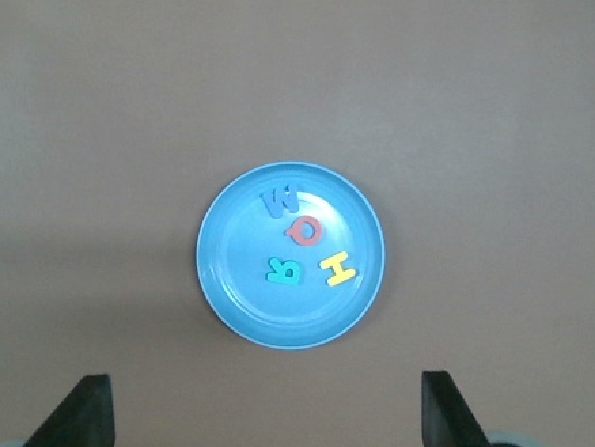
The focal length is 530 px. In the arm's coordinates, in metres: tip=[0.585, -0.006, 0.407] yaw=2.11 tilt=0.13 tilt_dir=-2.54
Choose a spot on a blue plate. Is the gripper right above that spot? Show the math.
Blue plate: pixel (290, 239)
Going straight down, the gripper lands at: (293, 247)
Offset right in the image ≈ -0.003 m
Offset up in the image ≈ 0.009 m
Image right, in the arm's axes = (cos(yaw), sin(yaw)) = (cos(2.11), sin(2.11)) = (-0.513, 0.858)
Image up, in the arm's axes = (-sin(yaw), cos(yaw)) = (-0.858, -0.513)
Move = offset right × image right + offset up × image up = -0.003 × (-0.513, 0.858) + 0.009 × (-0.858, -0.513) = (-0.006, -0.007) m
New position = tip + move = (0.585, -0.006) + (-0.006, -0.007) = (0.579, -0.013) m
Distance to move = √((-0.006)² + (-0.007)²) = 0.009 m
Lined up (within 0.02 m)? 0.009 < 0.02, so yes
